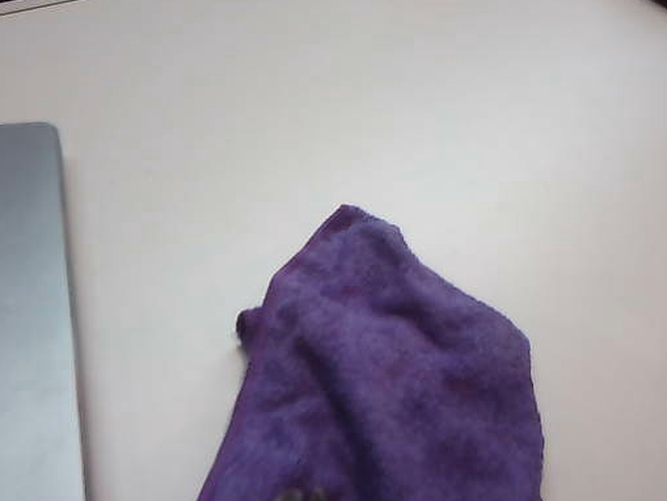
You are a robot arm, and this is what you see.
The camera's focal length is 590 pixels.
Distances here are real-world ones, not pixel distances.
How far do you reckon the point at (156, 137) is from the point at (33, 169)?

My estimate is 3 inches.

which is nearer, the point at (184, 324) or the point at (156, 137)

the point at (184, 324)

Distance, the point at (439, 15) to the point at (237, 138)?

I get 11 inches.

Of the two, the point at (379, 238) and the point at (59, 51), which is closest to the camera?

Looks like the point at (379, 238).

